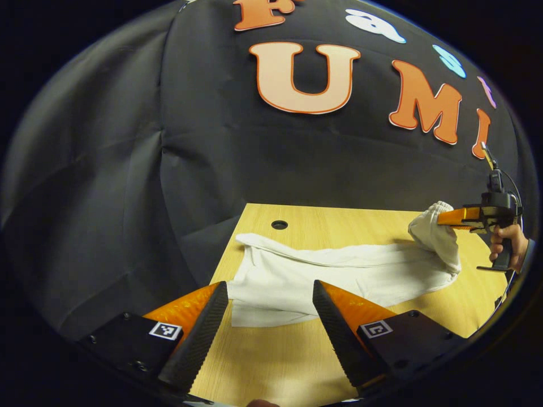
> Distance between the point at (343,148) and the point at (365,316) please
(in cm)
43.3 centimetres.
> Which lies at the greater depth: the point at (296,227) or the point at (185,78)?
The point at (296,227).
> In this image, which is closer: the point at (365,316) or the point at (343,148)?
The point at (365,316).
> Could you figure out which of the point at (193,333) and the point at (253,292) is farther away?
The point at (253,292).
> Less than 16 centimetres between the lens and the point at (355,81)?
No.
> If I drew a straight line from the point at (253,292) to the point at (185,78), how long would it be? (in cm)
54.7 centimetres.
